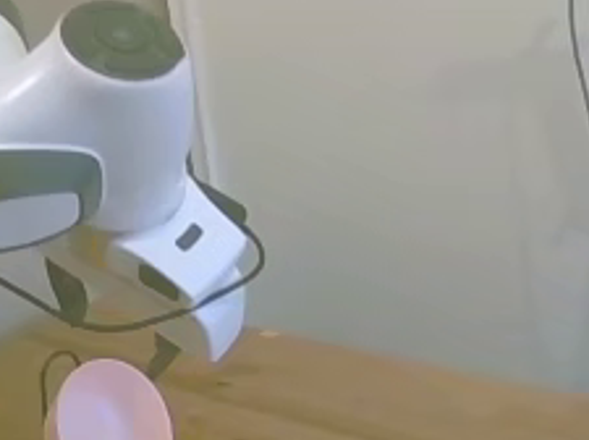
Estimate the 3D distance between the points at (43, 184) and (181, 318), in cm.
18.2
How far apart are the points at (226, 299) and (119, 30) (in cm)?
20.8
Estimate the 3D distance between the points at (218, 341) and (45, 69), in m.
0.237
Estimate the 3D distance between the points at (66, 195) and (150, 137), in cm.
5.7
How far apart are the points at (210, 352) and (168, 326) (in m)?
0.038
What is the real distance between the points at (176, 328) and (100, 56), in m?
0.238
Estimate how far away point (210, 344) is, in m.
0.697
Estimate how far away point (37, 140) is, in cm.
56.1
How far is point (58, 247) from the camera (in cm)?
74.7
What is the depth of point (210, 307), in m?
0.678
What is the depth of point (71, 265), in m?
0.753
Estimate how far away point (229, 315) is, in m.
0.695
